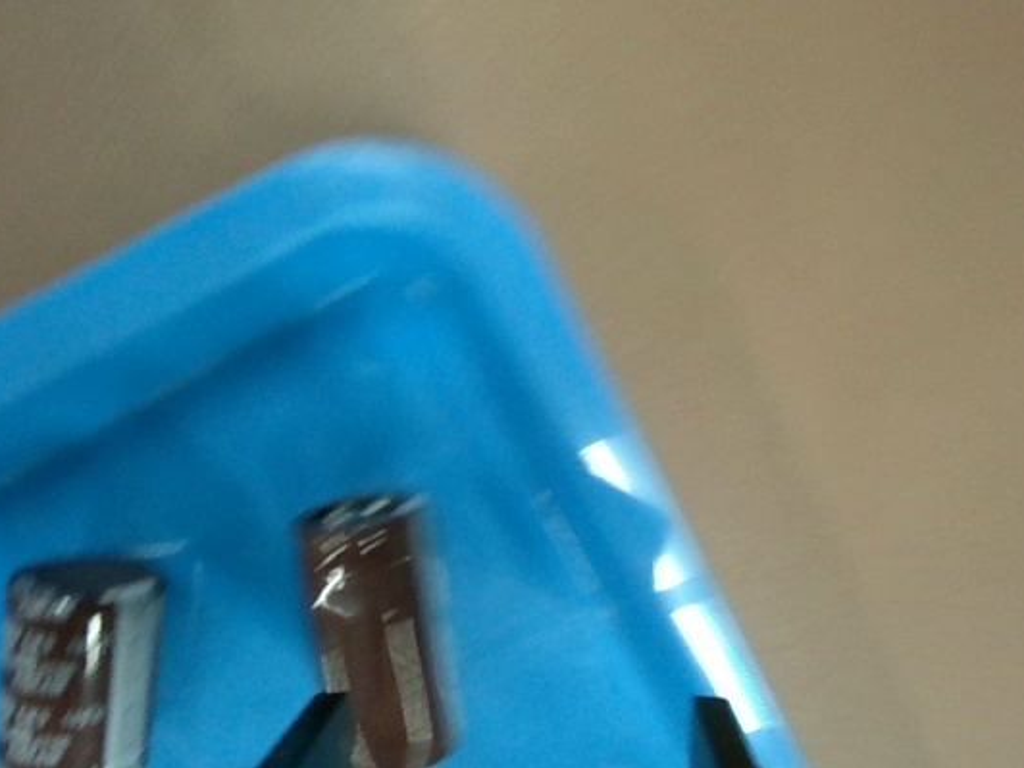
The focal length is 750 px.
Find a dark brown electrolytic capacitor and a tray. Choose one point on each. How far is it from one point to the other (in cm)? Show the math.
Dark brown electrolytic capacitor: at (360, 539), depth ≈ 14.3 cm
Tray: at (353, 326), depth ≈ 16.9 cm
Offset across the image ≈ 4.7 cm
Depth offset = 16.9 - 14.3 = 2.6 cm
Straight-line distance = √(offset across the image² + depth offset²) = √(4.7² + 2.6²) = 5.4 cm
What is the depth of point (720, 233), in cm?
18.5
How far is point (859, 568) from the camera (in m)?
0.21
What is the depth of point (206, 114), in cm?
16.1
